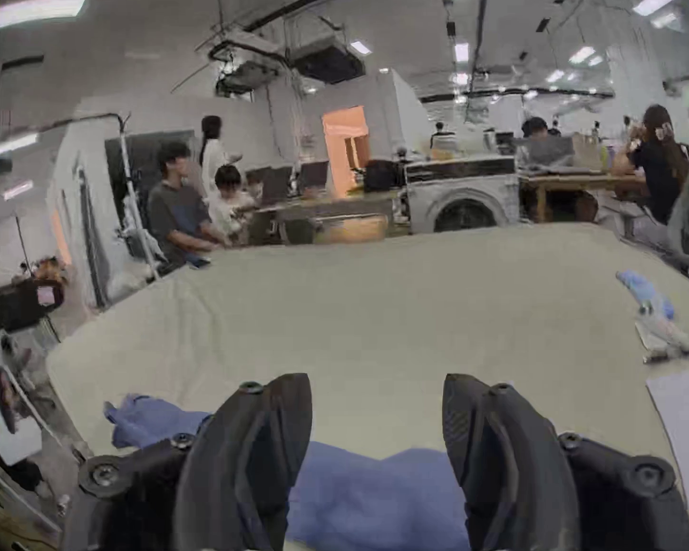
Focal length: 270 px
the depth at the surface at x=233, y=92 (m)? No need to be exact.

5.08 meters.

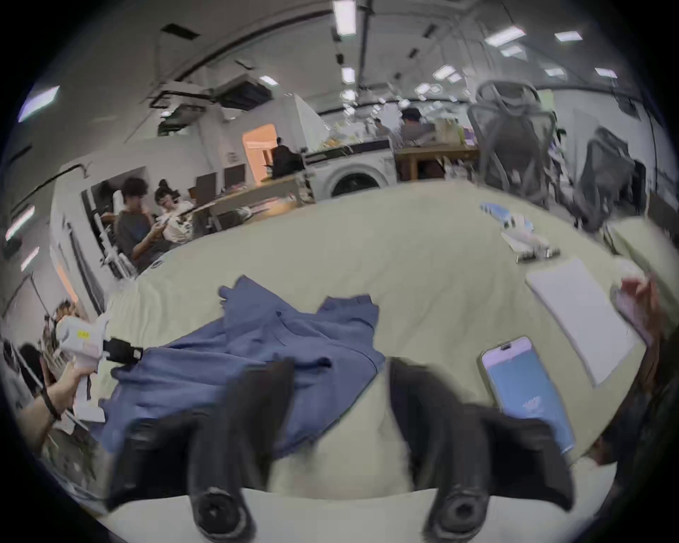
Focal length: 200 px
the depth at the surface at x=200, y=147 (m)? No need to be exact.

4.27 meters.

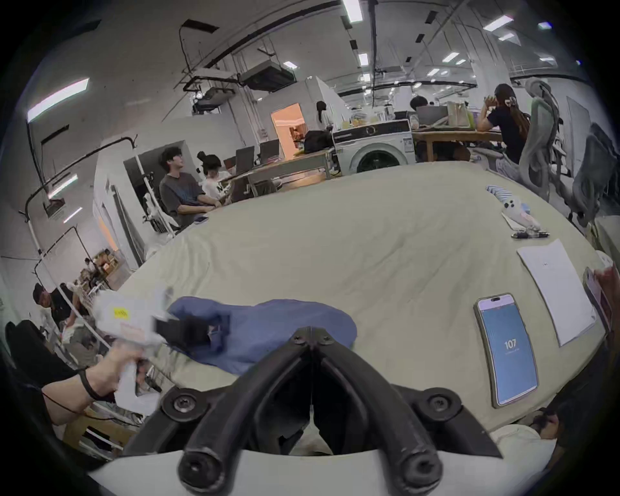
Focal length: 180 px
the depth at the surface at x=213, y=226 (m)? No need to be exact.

0.92 meters.

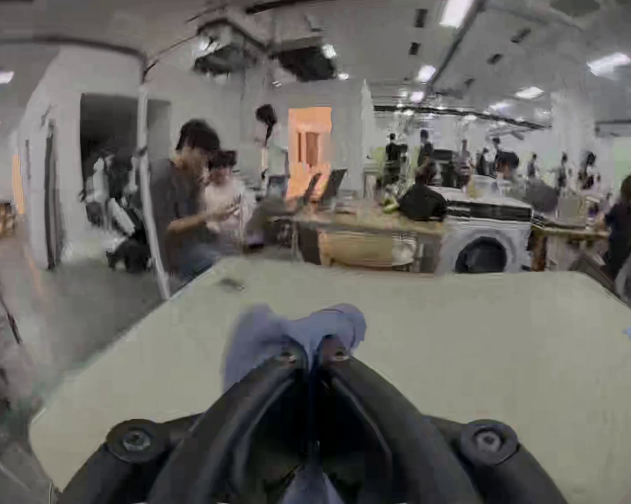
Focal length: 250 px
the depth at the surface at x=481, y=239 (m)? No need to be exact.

1.25 meters.

